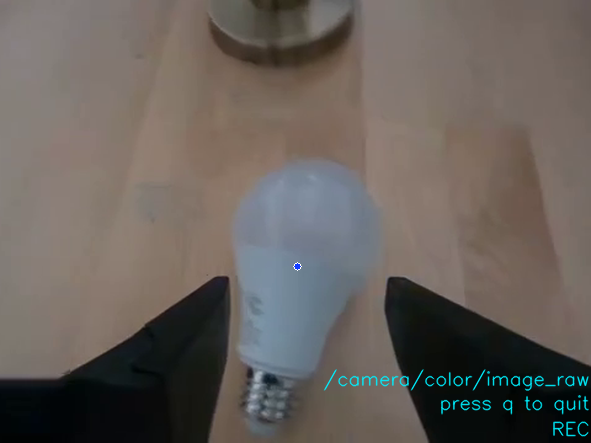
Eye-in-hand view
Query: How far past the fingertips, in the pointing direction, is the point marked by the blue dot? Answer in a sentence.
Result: Along the tool axis, the point marked by the blue dot sits beyond the tool tip by 39 mm.
